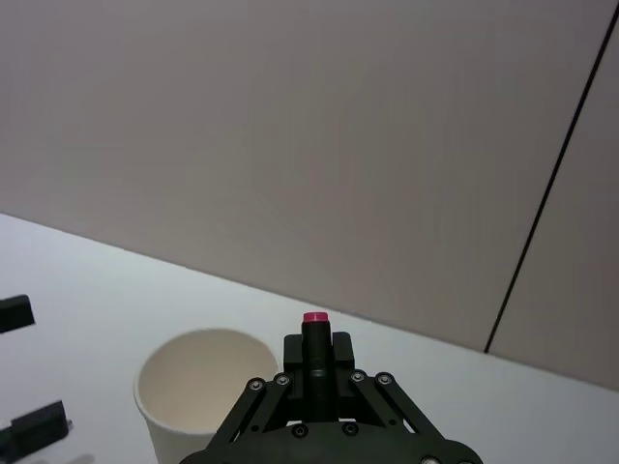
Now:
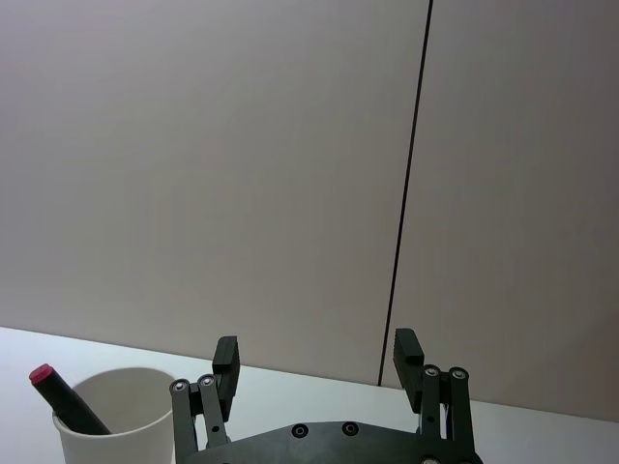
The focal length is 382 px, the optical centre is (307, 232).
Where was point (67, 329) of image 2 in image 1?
[147, 248]
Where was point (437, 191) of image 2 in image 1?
out of view
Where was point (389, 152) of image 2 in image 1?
[569, 53]
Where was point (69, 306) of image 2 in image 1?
[147, 226]
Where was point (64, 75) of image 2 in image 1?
out of view
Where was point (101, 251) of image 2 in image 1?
[177, 170]
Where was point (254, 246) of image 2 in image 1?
[354, 175]
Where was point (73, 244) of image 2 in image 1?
[148, 159]
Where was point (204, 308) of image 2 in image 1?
[288, 243]
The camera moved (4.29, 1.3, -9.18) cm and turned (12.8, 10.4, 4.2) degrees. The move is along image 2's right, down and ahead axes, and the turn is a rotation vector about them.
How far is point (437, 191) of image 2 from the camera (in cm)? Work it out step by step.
Same point in image 1: out of view, so can't triangulate
Depth ≈ 45.0 cm
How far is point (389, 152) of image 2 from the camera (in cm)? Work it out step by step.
Same point in image 1: (569, 53)
Lens distortion: small
Corrected for the turn = (569, 53) rotated by (-12.8, -10.4, -4.2) degrees = (455, 147)
Disparity in x = 455 − 389 = 66 px
Pixels from centre = 455 − 307 = 148 px
Depth = (focal length × move right − pixels from centre × move ahead) ÷ disparity = (382 × 4.29 − 148 × (-9.18)) ÷ 66 = (1638.78 − (-1358.64)) ÷ 66 = 2997.42 ÷ 66 = 45.4 cm
